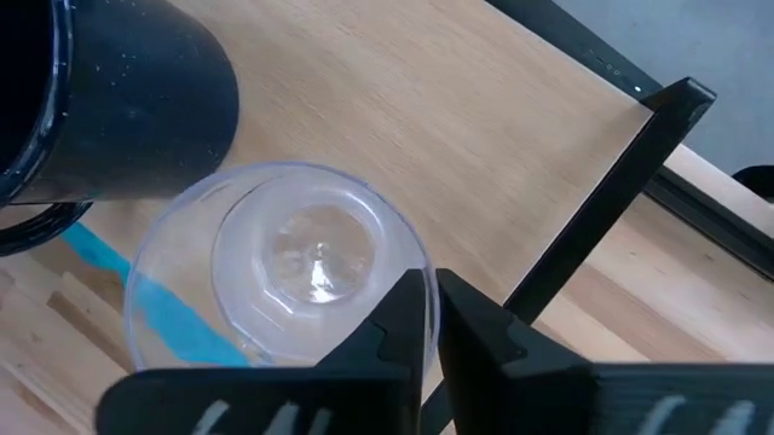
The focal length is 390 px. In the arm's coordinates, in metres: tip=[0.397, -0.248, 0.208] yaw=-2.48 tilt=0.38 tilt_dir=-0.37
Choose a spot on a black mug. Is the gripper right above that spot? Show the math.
Black mug: pixel (119, 103)
Going straight down, the gripper lands at: (448, 255)
Error right in the picture ≈ -0.091 m
Error up in the picture ≈ 0.052 m
Picture right, in the arm's axes = (cos(yaw), sin(yaw)) = (cos(-2.48), sin(-2.48)) = (-0.789, -0.614)
Picture up, in the arm's axes = (-sin(yaw), cos(yaw)) = (0.614, -0.789)
Move = error right × picture right + error up × picture up = -0.091 × (-0.789, -0.614) + 0.052 × (0.614, -0.789) = (0.104, 0.015) m
Target = tip + move = (0.397, -0.248) + (0.104, 0.015) = (0.501, -0.233) m
Length of the move = √(0.104² + 0.015²) = 0.105 m
Lined up (within 0.02 m)? 0.105 ≥ 0.02, so no
